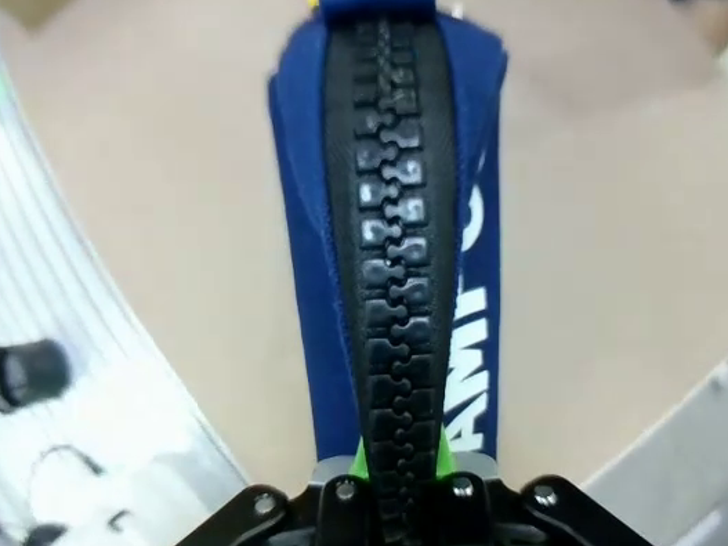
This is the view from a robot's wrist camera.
1. Depth estimate for the spot at x=536, y=100, please. Give it in centimeters. No need to be exact. Number only.
40
2. What's the depth to the spot at x=376, y=303 (centimeters)? No need to be exact. Number only.
9
3. What is the depth value of the spot at x=720, y=140 (centimeters)? No need to be exact. Number only.
39
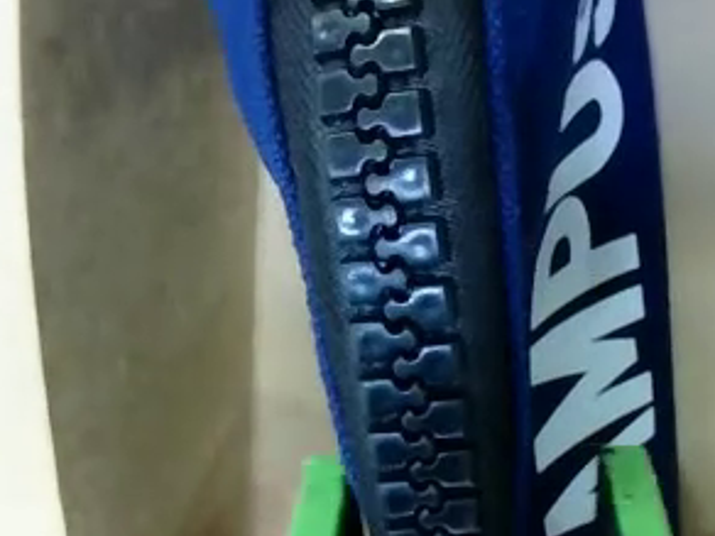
4. Depth estimate for the spot at x=566, y=527, please. Give it in centimeters. No need to be exact. Number only.
16
5. What's the depth to the spot at x=77, y=104 (centimeters)? No need to be exact. Number only.
15
6. What is the depth value of the spot at x=703, y=510 (centimeters)? No need to be exact. Number only.
21
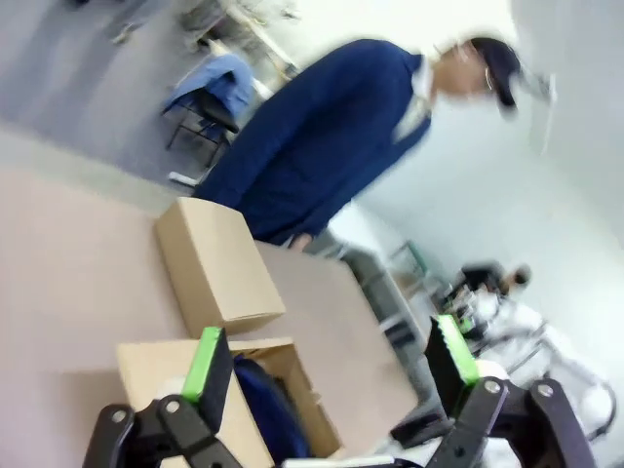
7. Depth estimate for the spot at x=181, y=114, please. Give it in centimeters. No need to be exact. Number only.
253
8. What's the depth to the spot at x=139, y=391 (centimeters)? No need to be exact. Number only.
32
9. What is the depth value of the spot at x=516, y=199 (centimeters)? No need to be exact. Number only.
326
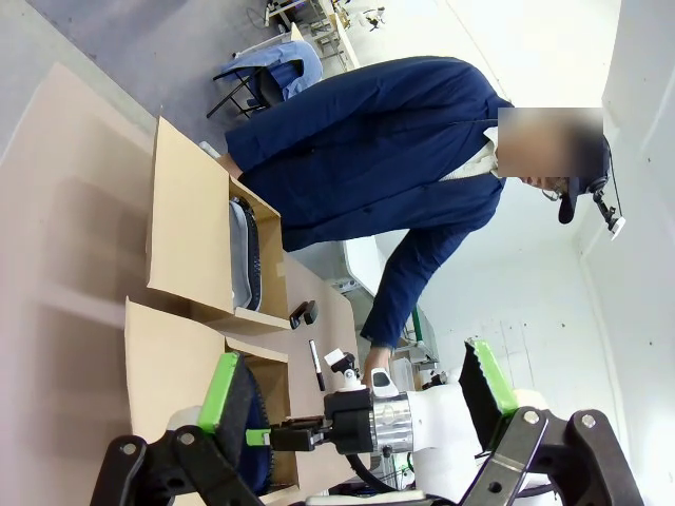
10. Depth estimate for the spot at x=223, y=188, please. Give it in centimeters. No need to be exact. Number only.
60
11. What's the depth to the spot at x=632, y=420 (centimeters)? No need to be exact. Number only.
242
12. What is the depth value of the spot at x=362, y=123 (centimeters)? No need to be exact. Number only.
79
